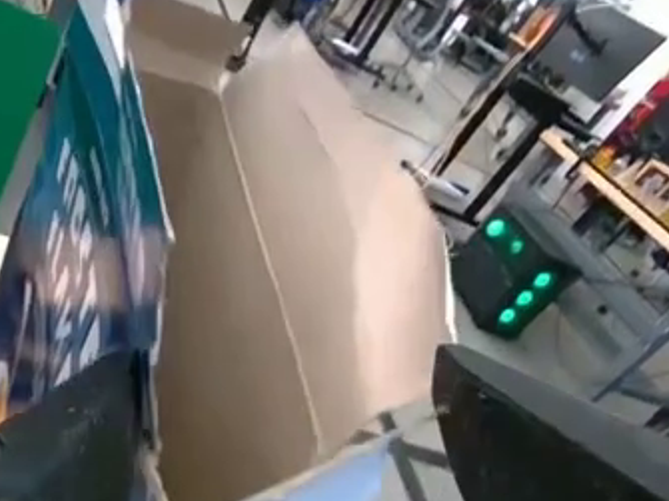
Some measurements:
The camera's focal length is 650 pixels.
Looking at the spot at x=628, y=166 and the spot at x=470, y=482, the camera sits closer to the spot at x=470, y=482.
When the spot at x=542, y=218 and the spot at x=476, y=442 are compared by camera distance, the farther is the spot at x=542, y=218.
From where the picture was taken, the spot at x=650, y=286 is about 11 feet away.
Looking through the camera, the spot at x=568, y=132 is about 13 feet away.
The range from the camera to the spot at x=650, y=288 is 11 feet.
